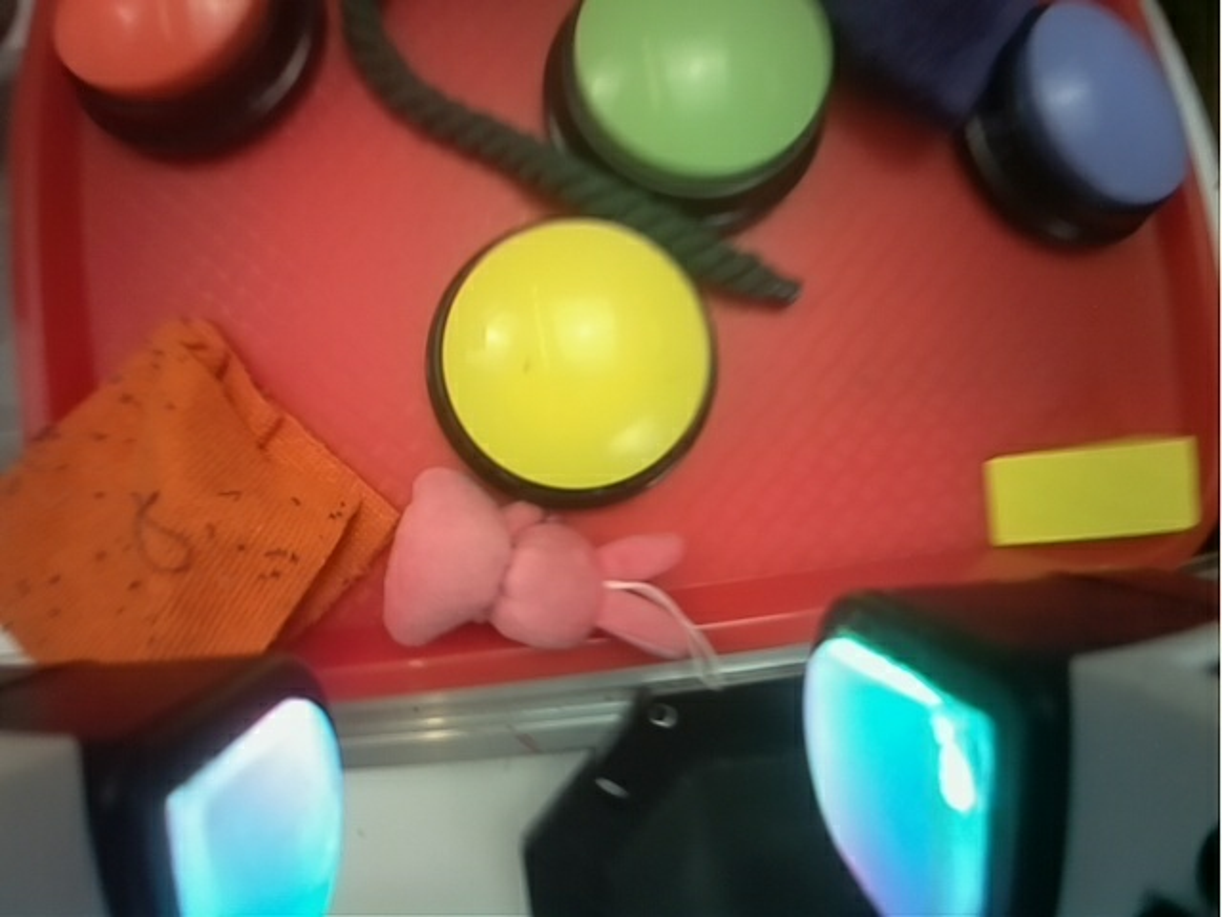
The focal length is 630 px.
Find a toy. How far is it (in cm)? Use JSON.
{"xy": [472, 558], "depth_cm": 16.5}
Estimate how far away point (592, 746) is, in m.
0.198
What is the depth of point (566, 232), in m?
0.166
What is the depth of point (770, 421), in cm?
20.4
